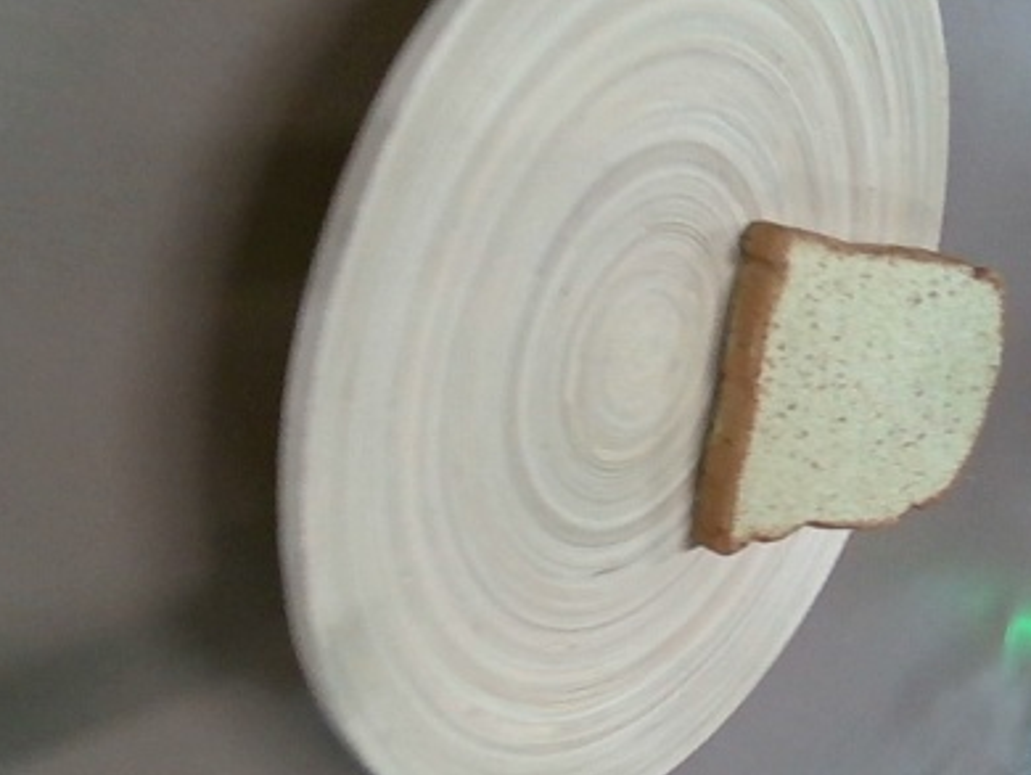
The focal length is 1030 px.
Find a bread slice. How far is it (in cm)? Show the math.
Pixel: (863, 347)
Edge pixels: (831, 525), (880, 247)
Size in pixels = sqrt((880 - 831)^2 + (525 - 247)^2) = 282 px
True size: about 10.5 cm
Distance = focal length * true size / size in pixels = 1030 * 10.5 / 282 = 38.4 cm
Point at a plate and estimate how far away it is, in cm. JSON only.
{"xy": [686, 46], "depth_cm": 27.6}
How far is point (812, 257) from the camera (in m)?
0.341
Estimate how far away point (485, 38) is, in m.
0.200
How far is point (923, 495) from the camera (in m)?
0.417
